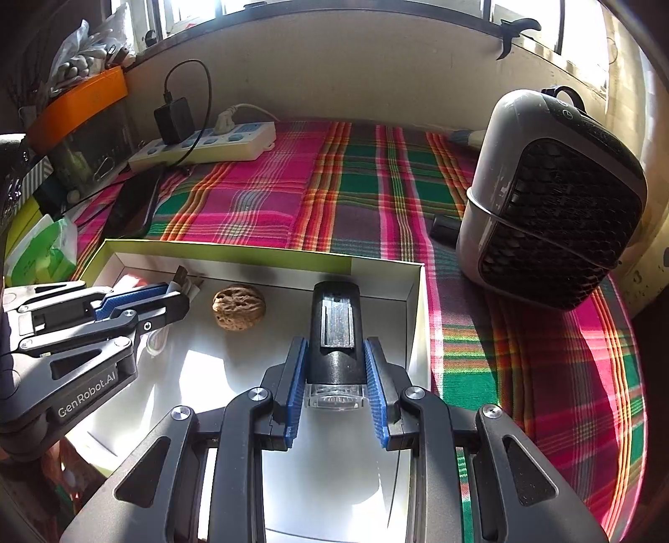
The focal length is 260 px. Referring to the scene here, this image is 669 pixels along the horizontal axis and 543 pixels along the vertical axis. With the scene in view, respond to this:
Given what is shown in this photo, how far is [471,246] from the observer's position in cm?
14.0

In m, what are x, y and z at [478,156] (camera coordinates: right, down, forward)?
(0.198, -0.168, 0.280)

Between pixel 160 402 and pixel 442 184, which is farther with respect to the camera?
pixel 442 184

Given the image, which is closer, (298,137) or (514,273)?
(514,273)

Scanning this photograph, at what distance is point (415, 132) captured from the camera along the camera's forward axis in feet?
1.077

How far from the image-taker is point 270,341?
14.1 centimetres

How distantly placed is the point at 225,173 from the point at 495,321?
0.298 m

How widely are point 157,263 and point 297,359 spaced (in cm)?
14.1

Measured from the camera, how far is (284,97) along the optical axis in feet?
1.096

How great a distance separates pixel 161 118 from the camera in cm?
25.1

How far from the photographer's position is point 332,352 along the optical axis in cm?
11.1

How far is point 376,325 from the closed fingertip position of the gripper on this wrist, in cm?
3.1

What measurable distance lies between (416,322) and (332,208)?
0.419 feet

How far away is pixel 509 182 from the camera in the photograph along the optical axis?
97 millimetres

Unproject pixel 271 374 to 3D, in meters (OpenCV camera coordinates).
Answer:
(-0.024, 0.037, 0.093)

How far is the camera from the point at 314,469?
0.100 m

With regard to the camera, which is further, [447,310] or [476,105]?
[476,105]

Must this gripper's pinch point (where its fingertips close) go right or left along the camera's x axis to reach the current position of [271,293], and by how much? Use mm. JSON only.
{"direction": "left", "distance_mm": 39}

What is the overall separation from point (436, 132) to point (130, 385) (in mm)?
470

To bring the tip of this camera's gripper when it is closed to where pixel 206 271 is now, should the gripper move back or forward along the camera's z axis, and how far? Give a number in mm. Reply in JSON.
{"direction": "forward", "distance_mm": 31}

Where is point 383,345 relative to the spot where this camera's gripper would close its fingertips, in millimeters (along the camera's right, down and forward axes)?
(27, -1, 8)

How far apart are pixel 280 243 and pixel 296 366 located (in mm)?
113

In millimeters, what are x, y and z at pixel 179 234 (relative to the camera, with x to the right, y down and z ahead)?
(-138, -42, 200)

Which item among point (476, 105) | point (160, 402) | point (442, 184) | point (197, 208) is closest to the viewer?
point (160, 402)

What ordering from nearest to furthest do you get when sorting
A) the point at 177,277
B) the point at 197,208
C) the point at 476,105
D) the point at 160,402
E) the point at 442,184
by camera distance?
the point at 160,402 → the point at 177,277 → the point at 197,208 → the point at 442,184 → the point at 476,105

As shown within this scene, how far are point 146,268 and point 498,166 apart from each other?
0.821 ft

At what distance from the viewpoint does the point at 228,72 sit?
29.7cm
